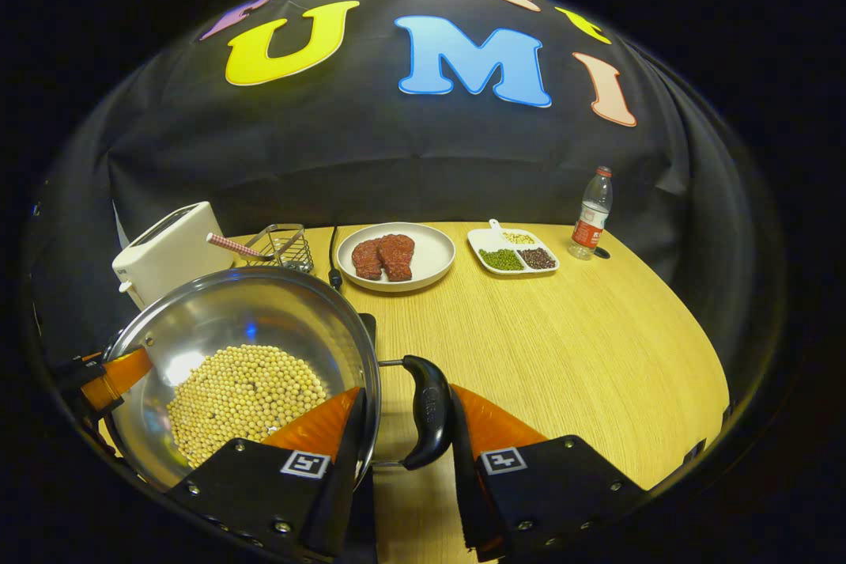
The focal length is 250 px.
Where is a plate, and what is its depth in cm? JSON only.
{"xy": [434, 246], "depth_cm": 47.9}
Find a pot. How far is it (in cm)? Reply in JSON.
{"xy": [248, 305], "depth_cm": 22.6}
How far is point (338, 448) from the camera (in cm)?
7.7
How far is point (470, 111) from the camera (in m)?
0.405
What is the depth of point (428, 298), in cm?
37.7
